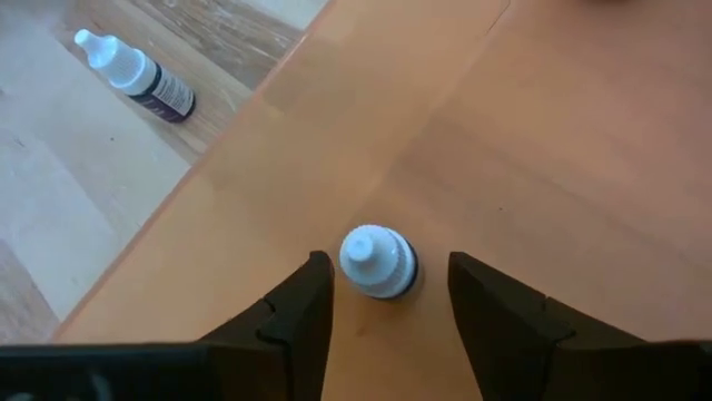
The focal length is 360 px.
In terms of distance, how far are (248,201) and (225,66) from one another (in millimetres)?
71

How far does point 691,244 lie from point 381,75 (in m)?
0.116

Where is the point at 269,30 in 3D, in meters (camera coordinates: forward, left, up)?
(0.169, 0.041, 0.081)

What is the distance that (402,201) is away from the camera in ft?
0.422

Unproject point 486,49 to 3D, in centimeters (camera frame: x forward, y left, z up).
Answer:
(13.6, -4.9, 5.8)

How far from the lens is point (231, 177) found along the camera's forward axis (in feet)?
0.496

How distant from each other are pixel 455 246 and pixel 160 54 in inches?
6.90

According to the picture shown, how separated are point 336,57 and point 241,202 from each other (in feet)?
0.240

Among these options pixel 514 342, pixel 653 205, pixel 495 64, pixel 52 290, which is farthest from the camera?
pixel 52 290

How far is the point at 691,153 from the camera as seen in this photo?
0.109 m

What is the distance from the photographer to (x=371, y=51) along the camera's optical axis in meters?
0.150

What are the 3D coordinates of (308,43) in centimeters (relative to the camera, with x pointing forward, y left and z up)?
(16.0, 2.2, 7.1)

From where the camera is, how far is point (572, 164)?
0.117m

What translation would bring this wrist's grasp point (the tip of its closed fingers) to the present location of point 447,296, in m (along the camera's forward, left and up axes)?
(0.006, -0.019, -0.012)

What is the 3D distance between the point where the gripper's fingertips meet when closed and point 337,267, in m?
0.026

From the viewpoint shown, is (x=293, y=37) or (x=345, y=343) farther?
(x=293, y=37)

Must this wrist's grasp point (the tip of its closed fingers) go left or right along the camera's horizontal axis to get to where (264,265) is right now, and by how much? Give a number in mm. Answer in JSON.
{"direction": "left", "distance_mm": 46}

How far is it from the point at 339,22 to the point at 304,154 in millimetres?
63

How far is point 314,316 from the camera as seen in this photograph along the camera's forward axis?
7.6 cm

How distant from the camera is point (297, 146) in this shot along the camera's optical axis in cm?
14.7

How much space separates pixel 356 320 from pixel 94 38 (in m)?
0.137

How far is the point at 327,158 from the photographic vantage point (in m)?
0.142

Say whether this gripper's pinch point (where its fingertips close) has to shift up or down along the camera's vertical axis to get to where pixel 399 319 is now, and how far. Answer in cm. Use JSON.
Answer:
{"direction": "down", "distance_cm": 1.9}

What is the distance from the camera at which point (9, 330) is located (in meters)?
0.161

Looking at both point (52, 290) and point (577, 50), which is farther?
point (52, 290)

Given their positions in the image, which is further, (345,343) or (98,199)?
(98,199)

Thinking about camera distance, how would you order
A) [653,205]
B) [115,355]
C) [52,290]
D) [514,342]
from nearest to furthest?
1. [115,355]
2. [514,342]
3. [653,205]
4. [52,290]
